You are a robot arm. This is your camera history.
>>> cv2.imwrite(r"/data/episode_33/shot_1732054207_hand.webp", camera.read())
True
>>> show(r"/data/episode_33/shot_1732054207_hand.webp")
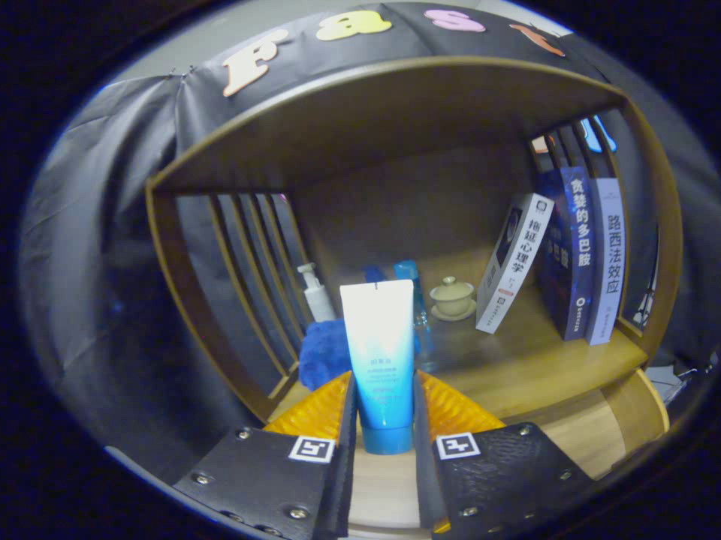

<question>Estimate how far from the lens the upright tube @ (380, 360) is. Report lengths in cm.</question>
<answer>That's 11.3 centimeters.</answer>
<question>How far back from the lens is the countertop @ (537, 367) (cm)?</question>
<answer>Close to 23.2 centimeters.</answer>
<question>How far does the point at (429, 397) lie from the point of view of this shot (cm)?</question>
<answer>It's 9.7 centimeters away.</answer>
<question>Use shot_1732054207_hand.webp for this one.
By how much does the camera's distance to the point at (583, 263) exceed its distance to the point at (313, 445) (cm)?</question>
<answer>The point at (583, 263) is farther by 15.3 centimeters.</answer>
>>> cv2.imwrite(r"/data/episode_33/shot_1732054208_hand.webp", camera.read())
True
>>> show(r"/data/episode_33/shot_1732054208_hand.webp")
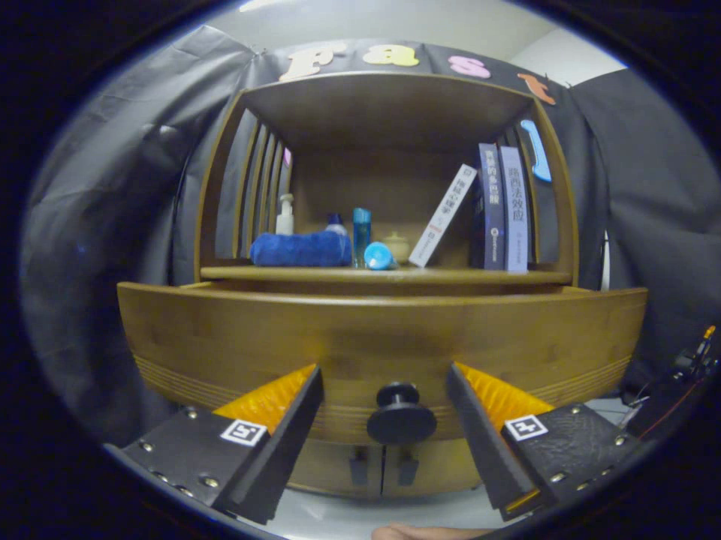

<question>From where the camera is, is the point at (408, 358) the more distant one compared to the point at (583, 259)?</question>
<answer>No</answer>
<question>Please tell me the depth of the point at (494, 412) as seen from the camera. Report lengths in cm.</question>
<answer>7.9 centimeters, roughly.</answer>
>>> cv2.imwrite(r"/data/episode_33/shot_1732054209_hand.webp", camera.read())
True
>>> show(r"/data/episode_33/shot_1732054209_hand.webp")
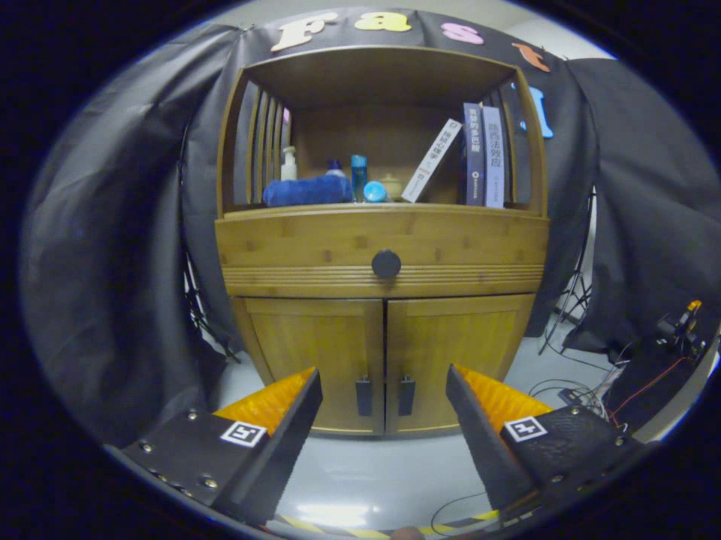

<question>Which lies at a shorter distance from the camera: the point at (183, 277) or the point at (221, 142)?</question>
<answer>The point at (221, 142), I think.</answer>
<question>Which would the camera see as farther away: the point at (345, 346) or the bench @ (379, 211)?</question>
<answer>The more distant is the point at (345, 346).</answer>
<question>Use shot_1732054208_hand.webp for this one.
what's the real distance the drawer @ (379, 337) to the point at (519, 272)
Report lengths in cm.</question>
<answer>Best guess: 25.6 centimeters.</answer>
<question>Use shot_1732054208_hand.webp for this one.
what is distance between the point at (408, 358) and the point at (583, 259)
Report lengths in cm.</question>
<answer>95.8 centimeters</answer>
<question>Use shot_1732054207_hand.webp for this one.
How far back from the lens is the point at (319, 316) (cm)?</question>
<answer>Its depth is about 47.1 centimeters.</answer>
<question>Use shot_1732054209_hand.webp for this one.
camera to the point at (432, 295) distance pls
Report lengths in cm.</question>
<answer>Looks like 36.5 centimeters.</answer>
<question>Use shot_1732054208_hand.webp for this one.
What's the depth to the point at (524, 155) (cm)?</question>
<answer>I'd say 34.9 centimeters.</answer>
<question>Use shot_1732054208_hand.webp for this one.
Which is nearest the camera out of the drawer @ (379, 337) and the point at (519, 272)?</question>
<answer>The drawer @ (379, 337) is closest.</answer>
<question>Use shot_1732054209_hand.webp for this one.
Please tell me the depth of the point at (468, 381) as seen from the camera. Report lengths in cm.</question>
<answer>The point at (468, 381) sits about 11.5 centimeters away.</answer>
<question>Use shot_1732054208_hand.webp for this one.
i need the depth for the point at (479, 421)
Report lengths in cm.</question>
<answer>7.6 centimeters or so.</answer>
